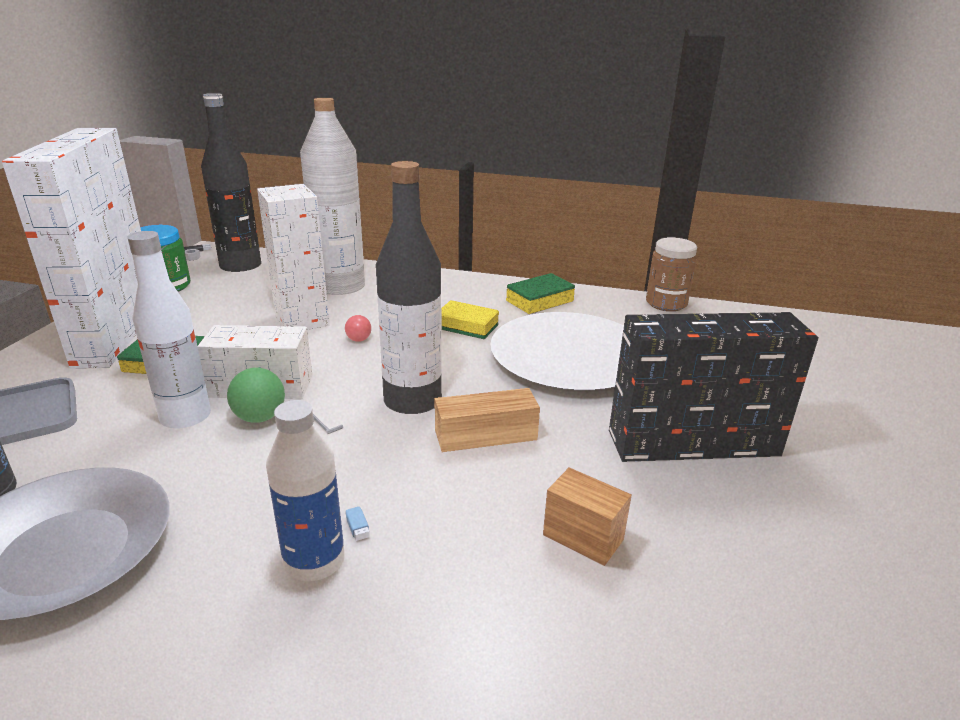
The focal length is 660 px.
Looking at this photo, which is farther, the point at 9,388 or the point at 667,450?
the point at 9,388

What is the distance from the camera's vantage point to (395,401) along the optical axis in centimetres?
83.3

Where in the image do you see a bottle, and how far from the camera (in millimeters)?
(409, 302), 760 millimeters

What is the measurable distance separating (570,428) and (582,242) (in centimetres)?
336.1

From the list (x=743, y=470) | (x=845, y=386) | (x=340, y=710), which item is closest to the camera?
(x=340, y=710)

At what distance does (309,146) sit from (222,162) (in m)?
0.198

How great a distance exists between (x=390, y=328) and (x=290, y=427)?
270mm

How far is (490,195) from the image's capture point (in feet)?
16.024

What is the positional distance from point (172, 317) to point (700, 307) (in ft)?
2.695

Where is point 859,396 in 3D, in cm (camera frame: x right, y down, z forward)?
(51.2, 4.9, 89.7)

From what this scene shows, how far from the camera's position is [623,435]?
0.753m

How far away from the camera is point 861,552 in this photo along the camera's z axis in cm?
64.8

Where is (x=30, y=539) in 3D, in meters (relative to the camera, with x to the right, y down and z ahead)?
(-0.428, 0.171, 0.633)

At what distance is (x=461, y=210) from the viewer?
3.054 m

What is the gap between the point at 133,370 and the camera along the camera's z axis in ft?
2.960

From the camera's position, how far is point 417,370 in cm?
80.6

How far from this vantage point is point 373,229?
163.91 inches

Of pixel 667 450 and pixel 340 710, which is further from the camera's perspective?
pixel 667 450
